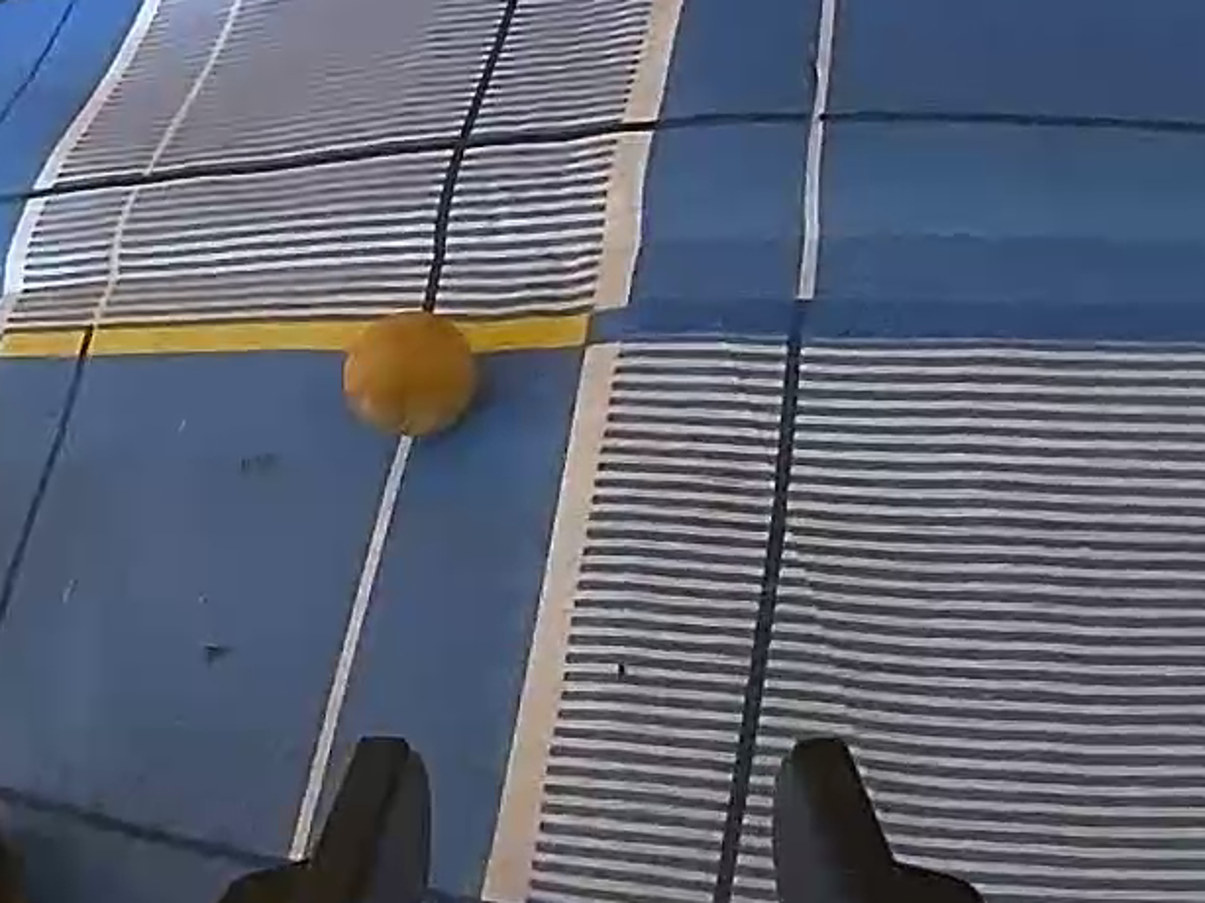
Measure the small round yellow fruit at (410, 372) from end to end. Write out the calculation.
Physical size ~ 2.5 cm
Edge pixels: (344, 372), (475, 372)
Apparent size = 475 - 344 = 131 px
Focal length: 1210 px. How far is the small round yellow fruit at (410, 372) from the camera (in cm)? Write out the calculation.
Distance = focal length * physical size / apparent size = 1210 * 2.5 / 131 = 23.1 cm
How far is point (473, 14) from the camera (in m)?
0.284
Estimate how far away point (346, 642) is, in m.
0.218
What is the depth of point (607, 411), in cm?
22.1
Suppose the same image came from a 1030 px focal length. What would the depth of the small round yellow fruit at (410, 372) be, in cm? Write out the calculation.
Distance = focal length * physical size / apparent size = 1030 * 2.5 / 131 = 19.7 cm
